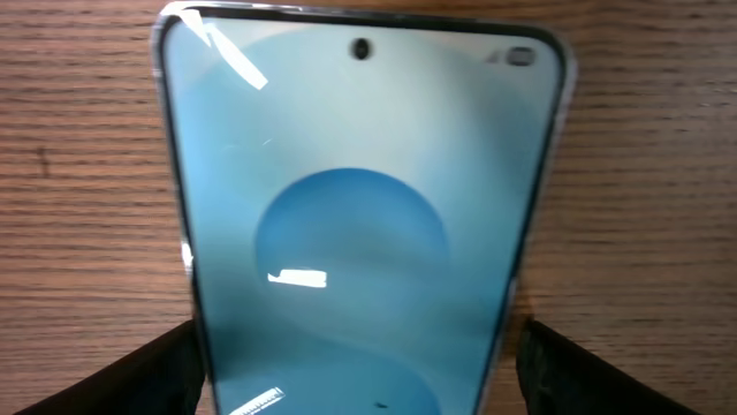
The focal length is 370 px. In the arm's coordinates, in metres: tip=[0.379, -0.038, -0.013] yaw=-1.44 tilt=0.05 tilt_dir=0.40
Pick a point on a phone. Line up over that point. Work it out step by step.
Phone: at (364, 122)
Where the gripper would land: (365, 340)
Error right in the picture ≈ -0.001 m
Error up in the picture ≈ 0.056 m
Picture right, in the arm's axes = (cos(yaw), sin(yaw)) = (cos(-1.44), sin(-1.44)) = (0.130, -0.991)
Picture up, in the arm's axes = (-sin(yaw), cos(yaw)) = (0.991, 0.130)
Move = error right × picture right + error up × picture up = -0.001 × (0.130, -0.991) + 0.056 × (0.991, 0.130) = (0.055, 0.008) m
New position = tip + move = (0.379, -0.038) + (0.055, 0.008) = (0.434, -0.030) m
Distance to move = √(0.055² + 0.008²) = 0.056 m
Lined up before moving (within 0.02 m)? 0.056 ≥ 0.02, so no
